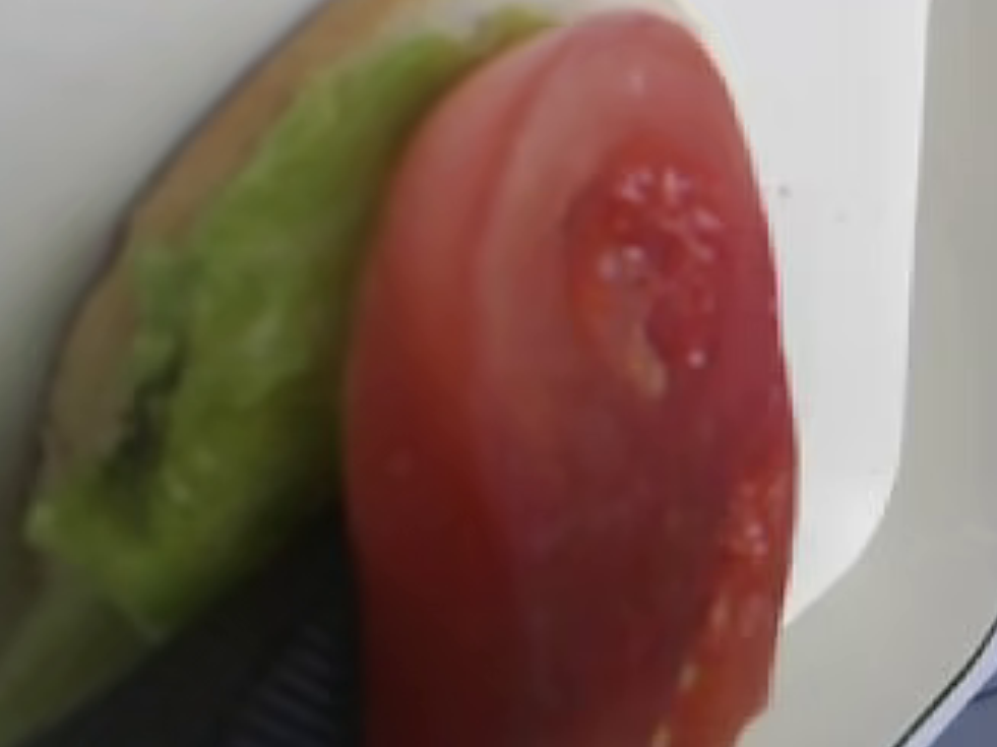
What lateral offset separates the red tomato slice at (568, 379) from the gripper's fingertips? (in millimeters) 12 millimeters left.
